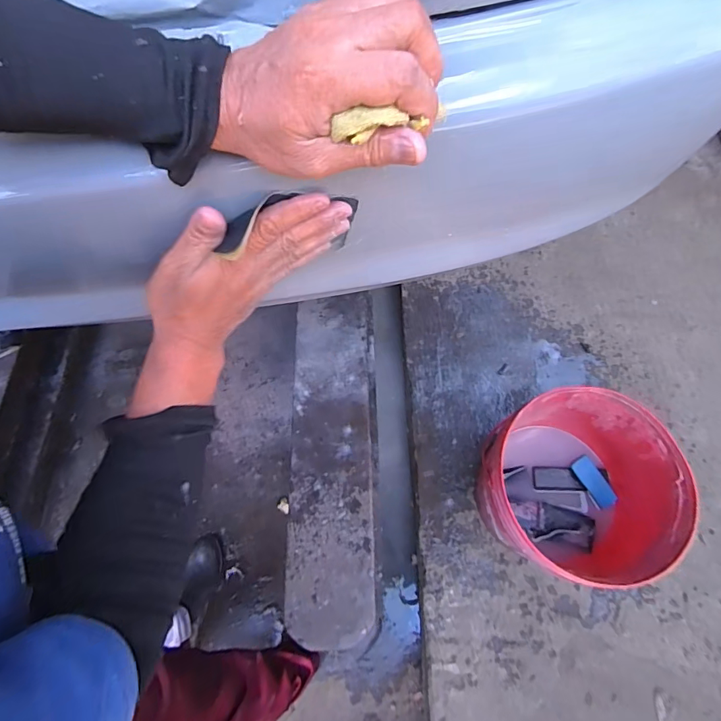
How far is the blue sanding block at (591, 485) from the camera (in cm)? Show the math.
Edge pixels: (577, 458), (612, 508)
Real size ≈ 12.7 cm
Size in the image = √((612 − 577)² + (508 − 458)²) = 61 px
Focal length ≈ 450 px
Distance from the camera = focal length × real size ÷ size in the image = 450 × 12.7 ÷ 61 = 93.7 cm
